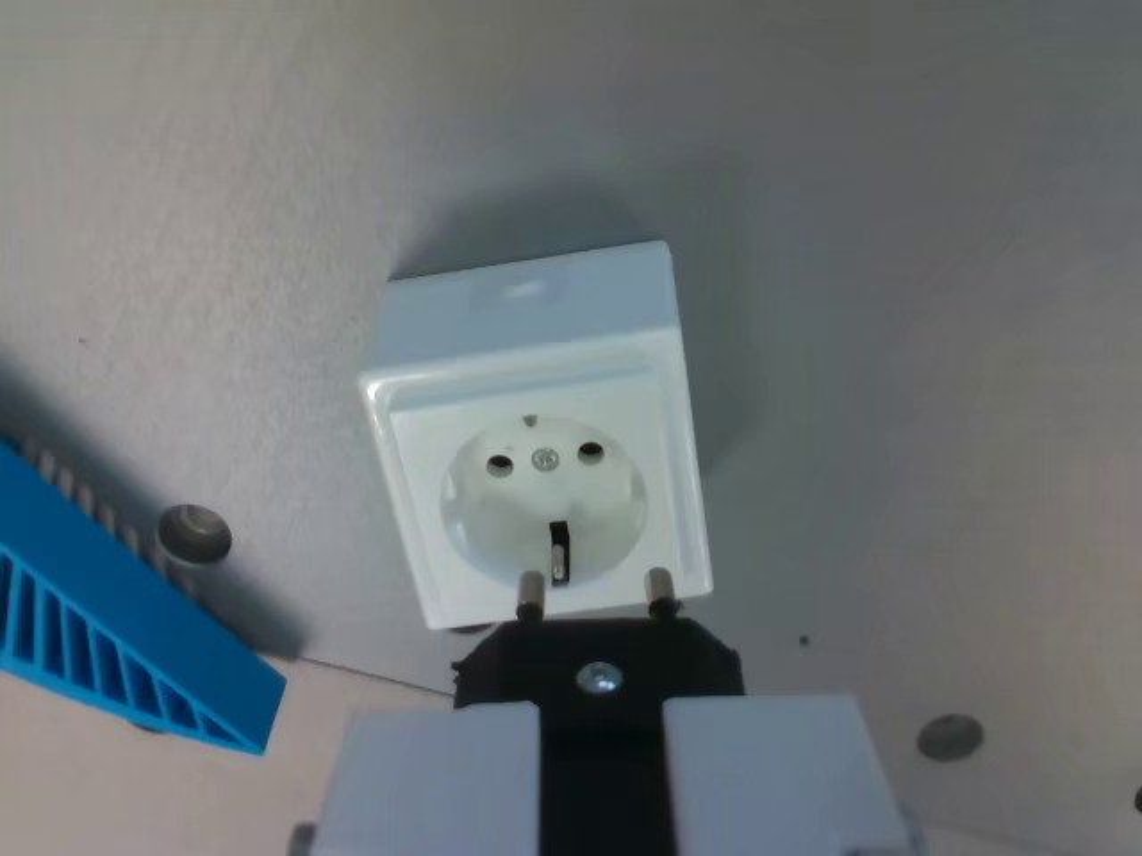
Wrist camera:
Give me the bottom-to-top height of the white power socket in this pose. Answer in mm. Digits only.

50

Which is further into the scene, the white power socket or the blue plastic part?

blue plastic part

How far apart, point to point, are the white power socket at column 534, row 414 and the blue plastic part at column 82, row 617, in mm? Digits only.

127

